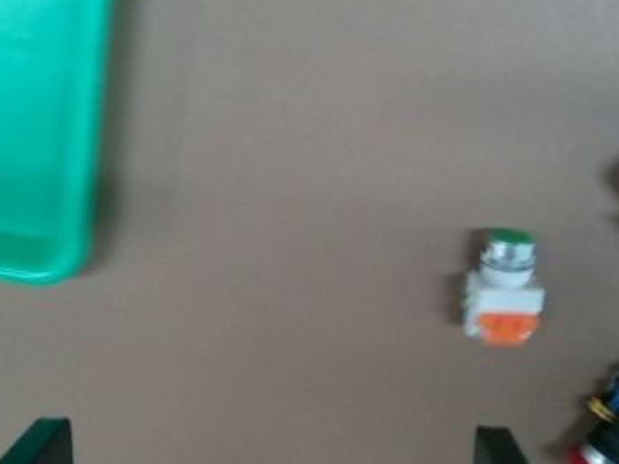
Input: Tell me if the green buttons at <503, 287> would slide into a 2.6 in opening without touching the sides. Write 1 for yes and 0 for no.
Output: 1
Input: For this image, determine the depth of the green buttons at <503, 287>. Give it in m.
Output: Roughly 0.386 m.
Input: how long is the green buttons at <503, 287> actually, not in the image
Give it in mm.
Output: It's 66 mm long.
